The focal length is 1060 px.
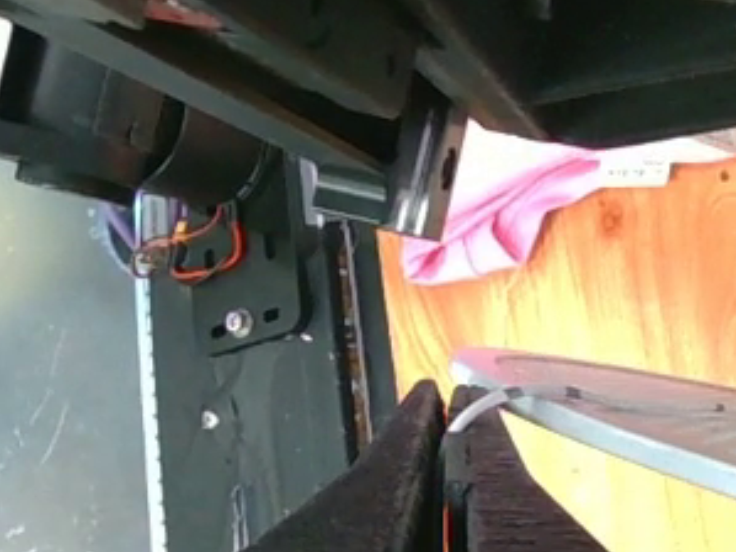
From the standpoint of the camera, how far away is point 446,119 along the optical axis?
13.6cm

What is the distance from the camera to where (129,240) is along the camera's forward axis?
591mm

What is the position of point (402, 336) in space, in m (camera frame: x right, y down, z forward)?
(0.017, 0.027, 0.475)

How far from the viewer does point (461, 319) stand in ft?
1.499

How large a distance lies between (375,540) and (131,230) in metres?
0.518

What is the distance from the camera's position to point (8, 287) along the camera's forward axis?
2.165 ft

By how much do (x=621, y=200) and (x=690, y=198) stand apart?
0.029 meters

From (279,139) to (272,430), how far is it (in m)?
0.405

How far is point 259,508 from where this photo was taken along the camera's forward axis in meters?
0.510

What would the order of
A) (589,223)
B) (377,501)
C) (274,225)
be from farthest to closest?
(274,225) → (589,223) → (377,501)

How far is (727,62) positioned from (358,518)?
0.066m

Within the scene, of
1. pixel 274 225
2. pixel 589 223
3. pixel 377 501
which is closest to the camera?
pixel 377 501

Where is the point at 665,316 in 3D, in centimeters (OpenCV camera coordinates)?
(11.6, 1.6, 39.8)

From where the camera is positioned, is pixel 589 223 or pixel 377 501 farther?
pixel 589 223

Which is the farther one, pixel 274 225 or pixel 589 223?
pixel 274 225

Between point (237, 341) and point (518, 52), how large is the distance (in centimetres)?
42.7

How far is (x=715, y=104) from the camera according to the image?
0.135m

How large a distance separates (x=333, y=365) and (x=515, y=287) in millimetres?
101

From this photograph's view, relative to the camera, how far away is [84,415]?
1.966ft

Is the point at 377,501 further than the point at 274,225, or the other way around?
the point at 274,225

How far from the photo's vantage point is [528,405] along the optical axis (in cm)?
13.6

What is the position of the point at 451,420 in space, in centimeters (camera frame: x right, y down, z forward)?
(1.1, 1.7, 12.9)

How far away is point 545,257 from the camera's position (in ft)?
1.428
